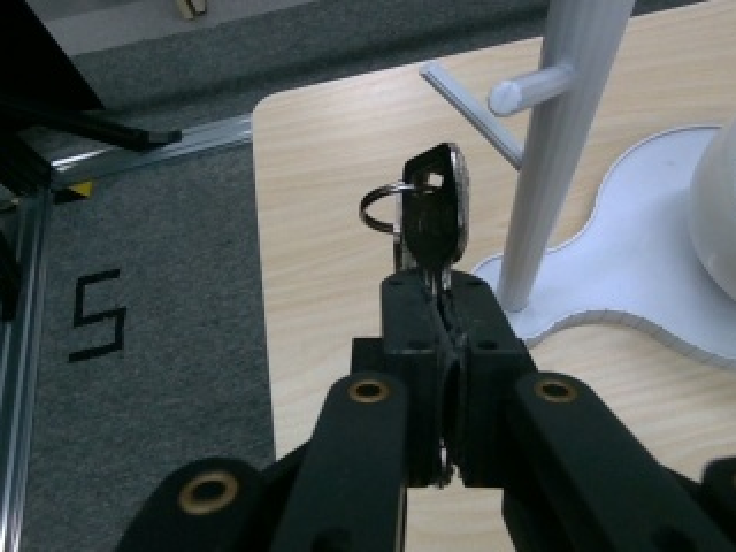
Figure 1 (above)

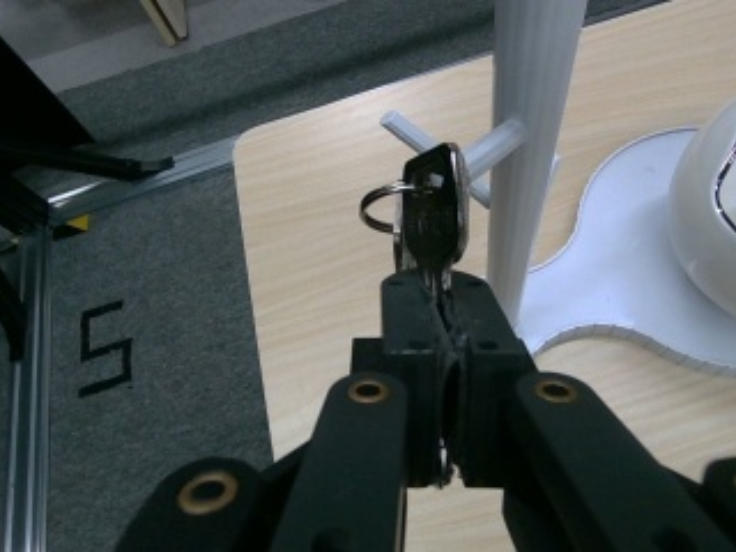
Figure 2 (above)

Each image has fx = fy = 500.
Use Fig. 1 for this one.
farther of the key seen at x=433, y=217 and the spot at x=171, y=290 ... the spot at x=171, y=290
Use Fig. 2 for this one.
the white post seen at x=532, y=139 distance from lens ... 14.6 cm
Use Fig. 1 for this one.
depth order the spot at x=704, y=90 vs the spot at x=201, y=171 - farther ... the spot at x=201, y=171
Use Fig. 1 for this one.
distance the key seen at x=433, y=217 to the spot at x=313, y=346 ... 22.0 cm
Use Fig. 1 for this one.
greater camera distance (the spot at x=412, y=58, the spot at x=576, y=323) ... the spot at x=412, y=58
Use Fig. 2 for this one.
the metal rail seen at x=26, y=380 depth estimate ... 108.1 cm
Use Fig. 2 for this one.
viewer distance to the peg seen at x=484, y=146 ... 11.6 cm
